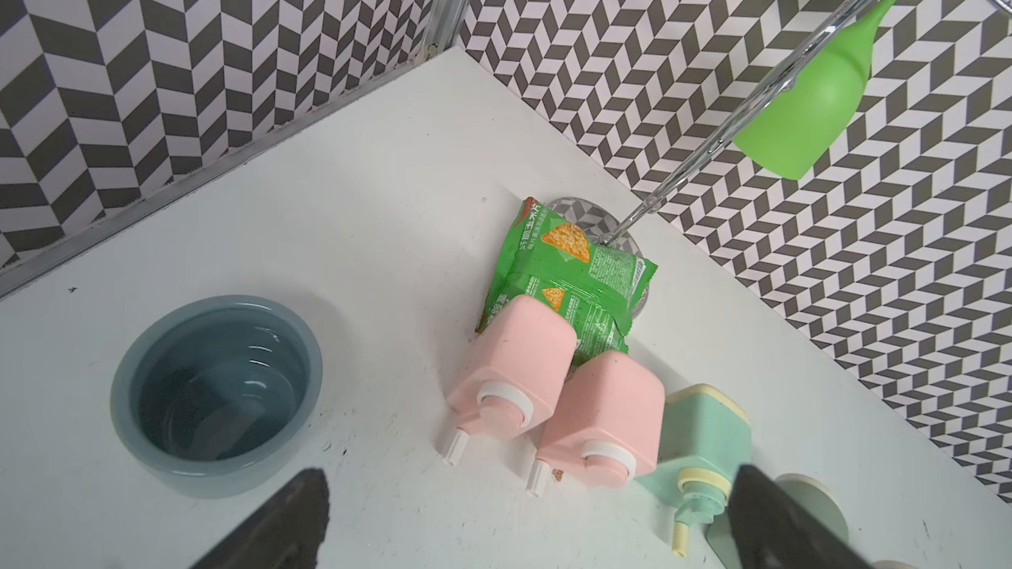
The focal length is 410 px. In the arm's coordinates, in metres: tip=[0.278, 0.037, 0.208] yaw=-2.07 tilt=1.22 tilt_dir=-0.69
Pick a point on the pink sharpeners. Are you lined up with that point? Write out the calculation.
Pink sharpeners: pixel (552, 395)
Where the gripper would land if it went straight down: (342, 557)
Error right in the image ≈ 0.090 m
Error up in the image ≈ 0.074 m
Image right, in the arm's axes = (cos(yaw), sin(yaw)) = (cos(-2.07), sin(-2.07)) = (-0.479, -0.878)
Image up, in the arm's axes = (-sin(yaw), cos(yaw)) = (0.878, -0.479)
Move = error right × image right + error up × image up = 0.090 × (-0.479, -0.878) + 0.074 × (0.878, -0.479) = (0.022, -0.114) m
Target = tip + move = (0.278, 0.037) + (0.022, -0.114) = (0.300, -0.077) m
Length of the move = √(0.022² + (-0.114)²) = 0.116 m
Lined up (within 0.02 m)? 0.116 ≥ 0.02, so no
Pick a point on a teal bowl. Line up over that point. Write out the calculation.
Teal bowl: pixel (217, 395)
Where the gripper would land if it went straight down: (342, 557)
Error right in the image ≈ -0.087 m
Error up in the image ≈ 0.064 m
Image right, in the arm's axes = (cos(yaw), sin(yaw)) = (cos(-2.07), sin(-2.07)) = (-0.479, -0.878)
Image up, in the arm's axes = (-sin(yaw), cos(yaw)) = (0.878, -0.479)
Move = error right × image right + error up × image up = -0.087 × (-0.479, -0.878) + 0.064 × (0.878, -0.479) = (0.098, 0.046) m
Target = tip + move = (0.278, 0.037) + (0.098, 0.046) = (0.376, 0.083) m
Length of the move = √(0.098² + 0.046²) = 0.108 m
Lined up before the move (within 0.02 m)? 0.108 ≥ 0.02, so no
